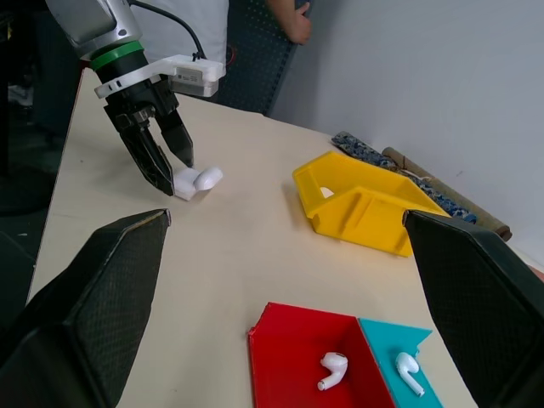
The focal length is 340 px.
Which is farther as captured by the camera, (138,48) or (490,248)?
(138,48)

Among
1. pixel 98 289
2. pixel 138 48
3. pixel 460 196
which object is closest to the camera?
pixel 98 289

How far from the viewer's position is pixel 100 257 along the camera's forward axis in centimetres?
6.5

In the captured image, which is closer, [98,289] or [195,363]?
[98,289]

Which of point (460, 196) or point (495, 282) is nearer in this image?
point (495, 282)

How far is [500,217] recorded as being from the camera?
2.485ft

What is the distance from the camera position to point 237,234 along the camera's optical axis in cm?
36.8

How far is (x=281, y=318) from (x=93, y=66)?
0.905ft

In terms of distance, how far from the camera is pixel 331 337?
0.266 metres

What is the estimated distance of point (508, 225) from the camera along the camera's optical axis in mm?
742

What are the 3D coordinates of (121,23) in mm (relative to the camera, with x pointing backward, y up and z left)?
(-293, 155, 128)

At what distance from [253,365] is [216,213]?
0.194 meters

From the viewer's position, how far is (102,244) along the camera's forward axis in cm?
6.9

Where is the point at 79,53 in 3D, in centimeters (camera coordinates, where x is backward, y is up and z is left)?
(-30.0, 13.1, 17.0)

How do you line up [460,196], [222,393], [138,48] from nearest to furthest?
[222,393], [138,48], [460,196]

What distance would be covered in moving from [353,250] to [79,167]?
0.336 metres

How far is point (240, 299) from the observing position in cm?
28.4

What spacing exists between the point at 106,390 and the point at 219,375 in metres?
0.175

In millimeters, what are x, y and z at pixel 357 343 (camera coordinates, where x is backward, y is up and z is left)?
(-250, -107, -66)

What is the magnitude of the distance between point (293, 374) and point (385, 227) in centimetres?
25.6

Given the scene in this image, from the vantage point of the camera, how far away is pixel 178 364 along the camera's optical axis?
8.43 inches

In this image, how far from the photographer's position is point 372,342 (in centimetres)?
27.6

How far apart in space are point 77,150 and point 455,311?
414 mm
